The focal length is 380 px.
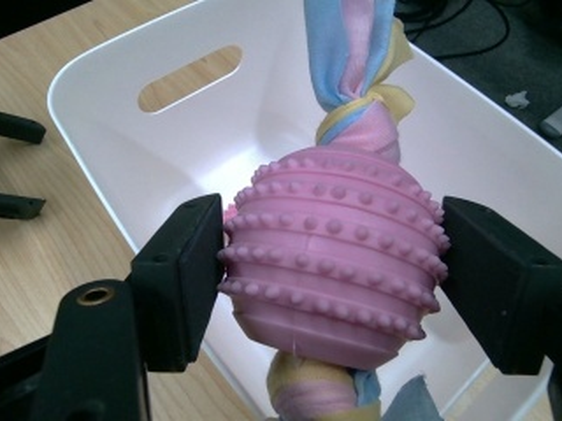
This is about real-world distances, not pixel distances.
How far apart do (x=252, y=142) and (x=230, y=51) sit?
5.46 inches

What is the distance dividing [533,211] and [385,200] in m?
0.171

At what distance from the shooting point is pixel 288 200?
8.4 cm

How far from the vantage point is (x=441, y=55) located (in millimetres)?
1388

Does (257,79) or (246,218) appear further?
(257,79)

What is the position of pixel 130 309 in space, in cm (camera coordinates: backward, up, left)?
(-6.4, -1.6, 2.5)

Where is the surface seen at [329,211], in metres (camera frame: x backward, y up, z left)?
(-0.080, 0.000, -0.010)

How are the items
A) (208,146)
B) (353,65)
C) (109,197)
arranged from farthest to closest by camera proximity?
(208,146), (109,197), (353,65)

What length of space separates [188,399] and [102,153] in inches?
6.84

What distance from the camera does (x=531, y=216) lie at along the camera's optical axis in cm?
20.7

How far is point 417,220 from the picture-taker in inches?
3.27

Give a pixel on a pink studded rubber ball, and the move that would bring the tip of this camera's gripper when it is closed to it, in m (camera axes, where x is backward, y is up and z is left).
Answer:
[334, 264], offset (0.037, -0.004, 0.004)

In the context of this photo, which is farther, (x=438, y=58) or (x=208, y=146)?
(x=438, y=58)

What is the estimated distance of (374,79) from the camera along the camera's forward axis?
9.7 centimetres

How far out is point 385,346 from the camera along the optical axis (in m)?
0.079

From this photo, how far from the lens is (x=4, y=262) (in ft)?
1.034

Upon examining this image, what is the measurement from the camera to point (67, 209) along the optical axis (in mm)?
336

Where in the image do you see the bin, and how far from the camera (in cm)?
(490,158), 21.2 cm

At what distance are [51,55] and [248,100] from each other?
260 millimetres
